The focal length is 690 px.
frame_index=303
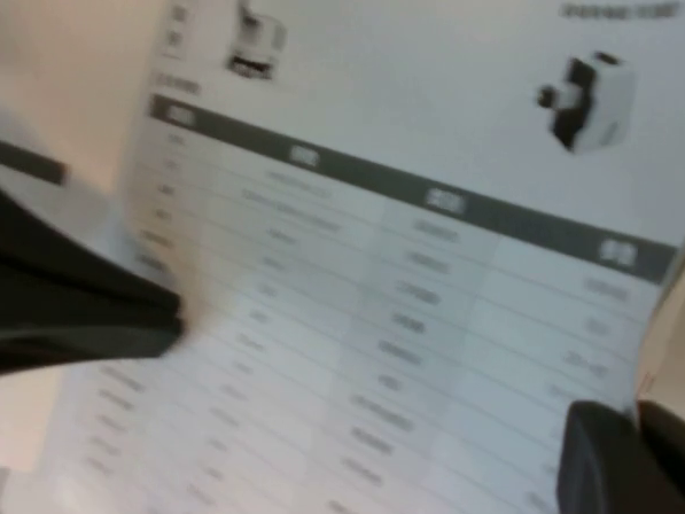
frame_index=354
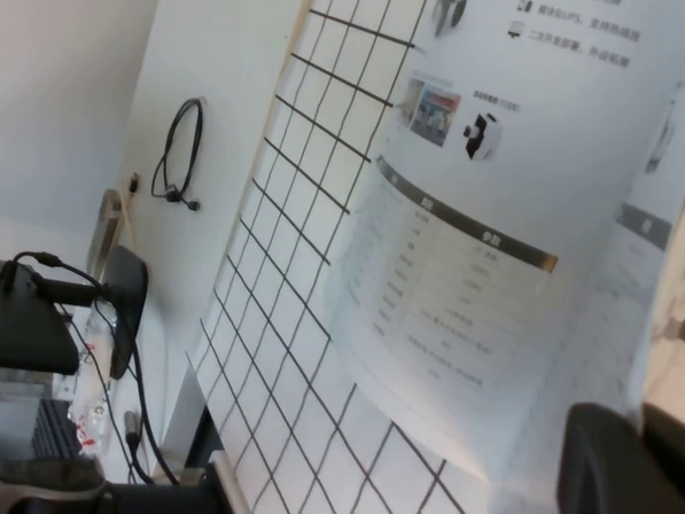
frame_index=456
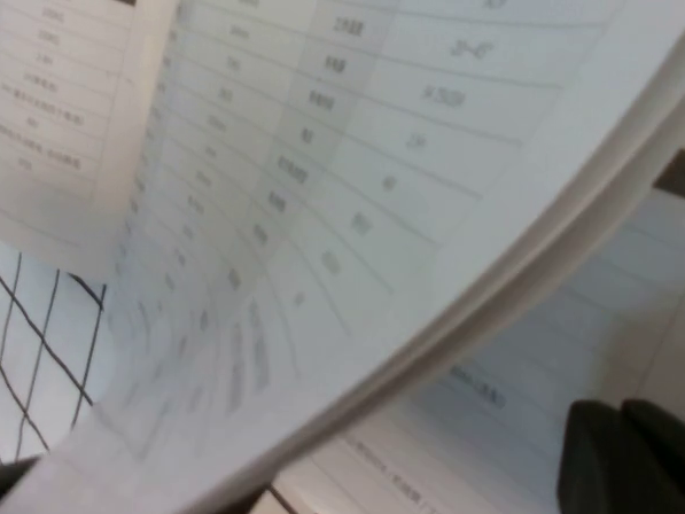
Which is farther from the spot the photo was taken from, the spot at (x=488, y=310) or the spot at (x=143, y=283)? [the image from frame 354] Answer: spot at (x=143, y=283)
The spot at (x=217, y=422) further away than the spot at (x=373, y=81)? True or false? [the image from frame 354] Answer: True
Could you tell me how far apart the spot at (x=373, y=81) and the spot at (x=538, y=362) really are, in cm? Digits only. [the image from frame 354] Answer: 27.9
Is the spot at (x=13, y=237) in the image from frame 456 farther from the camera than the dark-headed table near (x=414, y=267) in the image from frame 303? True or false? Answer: True
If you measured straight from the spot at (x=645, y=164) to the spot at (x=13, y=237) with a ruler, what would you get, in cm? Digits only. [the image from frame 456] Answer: 24.1
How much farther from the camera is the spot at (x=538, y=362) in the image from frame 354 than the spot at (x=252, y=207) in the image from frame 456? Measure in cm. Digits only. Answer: 8.9
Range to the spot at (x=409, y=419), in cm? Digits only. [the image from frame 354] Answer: 33.7
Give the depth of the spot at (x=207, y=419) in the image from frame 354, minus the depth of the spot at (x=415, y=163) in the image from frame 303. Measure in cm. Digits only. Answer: 48.3
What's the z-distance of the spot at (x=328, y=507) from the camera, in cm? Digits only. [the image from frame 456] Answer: 18.5
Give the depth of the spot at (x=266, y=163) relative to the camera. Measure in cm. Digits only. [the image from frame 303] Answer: 21.5
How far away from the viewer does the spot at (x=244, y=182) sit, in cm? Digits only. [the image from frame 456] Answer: 21.4
